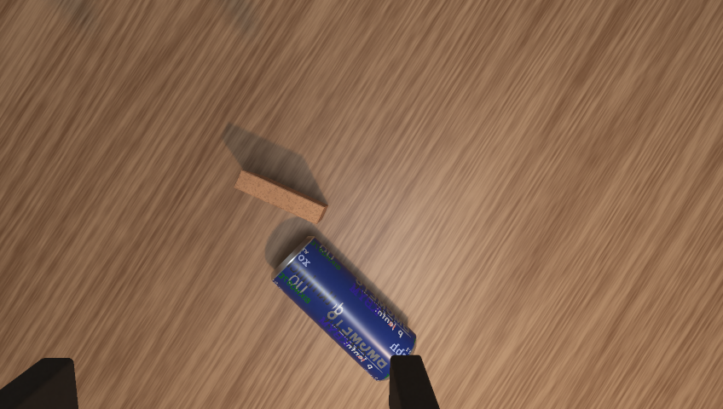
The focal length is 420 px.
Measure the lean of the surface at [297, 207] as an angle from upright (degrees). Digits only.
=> 90
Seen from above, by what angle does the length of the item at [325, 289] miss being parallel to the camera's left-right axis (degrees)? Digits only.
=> 44
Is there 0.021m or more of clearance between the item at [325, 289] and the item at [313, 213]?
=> no
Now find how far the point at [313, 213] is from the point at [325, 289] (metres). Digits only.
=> 0.071
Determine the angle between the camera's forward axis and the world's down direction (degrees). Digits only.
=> 3
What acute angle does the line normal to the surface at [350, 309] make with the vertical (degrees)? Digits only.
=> 15
